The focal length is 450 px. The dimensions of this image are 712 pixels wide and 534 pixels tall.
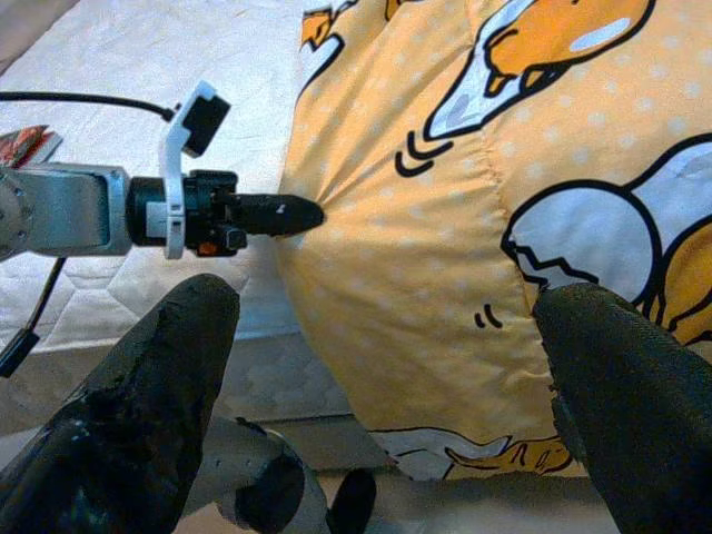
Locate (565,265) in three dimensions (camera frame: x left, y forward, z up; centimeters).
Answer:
(-15.0, 32.2, -0.3)

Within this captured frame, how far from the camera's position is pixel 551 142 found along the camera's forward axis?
303 mm

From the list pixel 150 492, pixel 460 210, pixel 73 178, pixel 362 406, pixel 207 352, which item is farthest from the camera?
pixel 362 406

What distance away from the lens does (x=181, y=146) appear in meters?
0.284

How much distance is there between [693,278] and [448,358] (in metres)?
0.184

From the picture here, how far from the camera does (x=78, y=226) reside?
0.888 feet

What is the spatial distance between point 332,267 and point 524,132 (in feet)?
0.549

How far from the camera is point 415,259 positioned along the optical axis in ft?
1.098

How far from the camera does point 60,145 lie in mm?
616

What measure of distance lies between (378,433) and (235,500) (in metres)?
0.158

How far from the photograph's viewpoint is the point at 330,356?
0.402m

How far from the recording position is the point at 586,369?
82 millimetres

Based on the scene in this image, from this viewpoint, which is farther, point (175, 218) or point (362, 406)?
point (362, 406)

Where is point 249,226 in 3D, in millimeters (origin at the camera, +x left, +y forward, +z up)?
(77, 324, 25)

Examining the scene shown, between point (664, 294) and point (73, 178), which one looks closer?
point (73, 178)

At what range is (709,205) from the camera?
29.0cm

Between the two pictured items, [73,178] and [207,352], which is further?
[73,178]

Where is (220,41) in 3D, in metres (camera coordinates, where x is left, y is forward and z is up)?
(0.189, 0.625, 0.305)

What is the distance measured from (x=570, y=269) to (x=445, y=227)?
3.76 inches

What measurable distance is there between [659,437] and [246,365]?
44.2cm

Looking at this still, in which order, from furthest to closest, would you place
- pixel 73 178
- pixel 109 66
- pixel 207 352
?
1. pixel 109 66
2. pixel 73 178
3. pixel 207 352

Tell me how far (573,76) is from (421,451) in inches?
15.53

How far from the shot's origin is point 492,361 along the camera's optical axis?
0.377 meters
